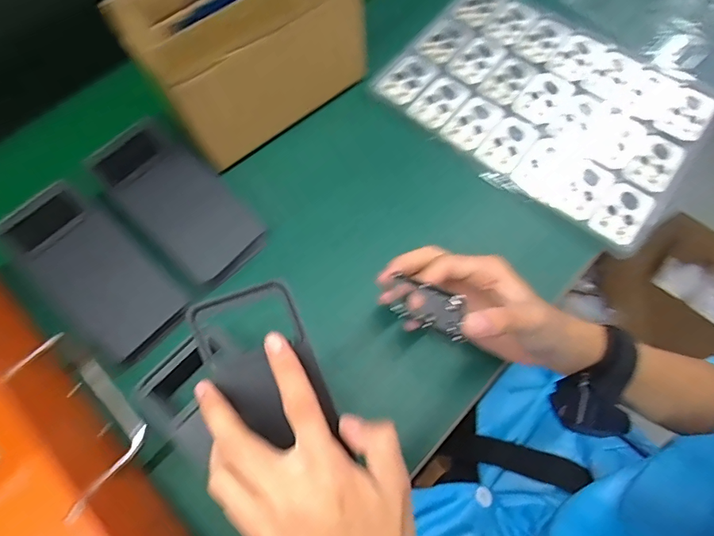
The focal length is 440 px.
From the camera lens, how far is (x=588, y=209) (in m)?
0.428

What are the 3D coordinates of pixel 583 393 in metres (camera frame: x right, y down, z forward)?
(0.175, 0.097, 0.336)

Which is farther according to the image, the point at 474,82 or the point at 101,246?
the point at 474,82

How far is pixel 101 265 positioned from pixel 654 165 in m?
0.542

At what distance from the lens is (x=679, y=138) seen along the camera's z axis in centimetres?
45.5

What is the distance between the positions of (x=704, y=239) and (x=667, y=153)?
74.7 centimetres

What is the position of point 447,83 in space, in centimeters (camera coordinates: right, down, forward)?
(10.0, -20.3, 47.8)

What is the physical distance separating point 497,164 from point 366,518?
347 mm

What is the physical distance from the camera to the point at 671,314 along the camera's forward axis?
0.933 metres

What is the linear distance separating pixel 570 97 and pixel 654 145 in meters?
0.101

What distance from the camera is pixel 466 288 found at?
1.107 feet

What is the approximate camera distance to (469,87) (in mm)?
476

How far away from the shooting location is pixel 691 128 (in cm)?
45.3

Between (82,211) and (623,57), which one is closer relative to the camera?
(82,211)

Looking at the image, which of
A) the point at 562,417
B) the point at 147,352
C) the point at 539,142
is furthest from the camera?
the point at 539,142

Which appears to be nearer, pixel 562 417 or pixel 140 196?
pixel 562 417

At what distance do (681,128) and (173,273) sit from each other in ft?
1.753

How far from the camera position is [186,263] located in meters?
0.404

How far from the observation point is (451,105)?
466mm

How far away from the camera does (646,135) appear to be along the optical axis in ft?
1.502

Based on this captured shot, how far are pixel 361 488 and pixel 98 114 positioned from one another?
584 millimetres

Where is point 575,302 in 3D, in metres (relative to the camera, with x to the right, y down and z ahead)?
(0.499, 0.078, 0.990)

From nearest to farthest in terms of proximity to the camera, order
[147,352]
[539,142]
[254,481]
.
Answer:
[254,481] < [147,352] < [539,142]
